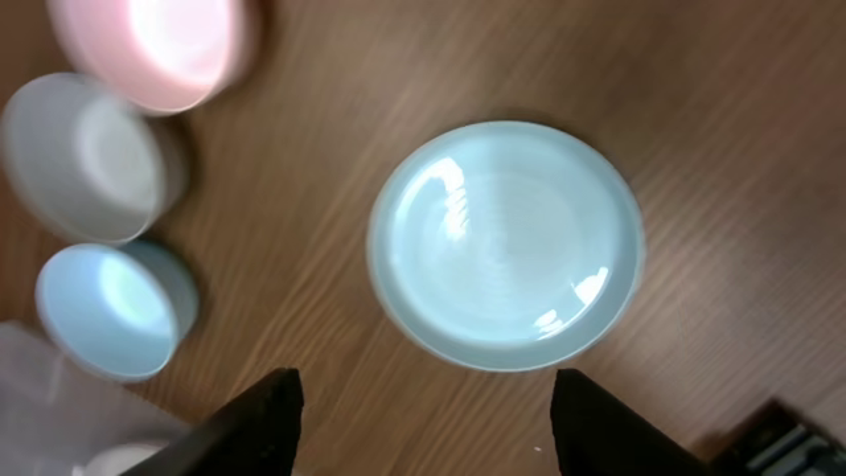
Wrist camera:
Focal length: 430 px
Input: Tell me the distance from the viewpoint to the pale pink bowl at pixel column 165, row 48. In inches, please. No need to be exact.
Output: 12 inches
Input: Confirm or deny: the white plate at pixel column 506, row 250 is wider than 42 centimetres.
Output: no
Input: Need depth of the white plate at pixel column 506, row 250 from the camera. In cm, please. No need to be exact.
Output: 31 centimetres
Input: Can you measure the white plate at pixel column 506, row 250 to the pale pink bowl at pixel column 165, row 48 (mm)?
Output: 286 millimetres
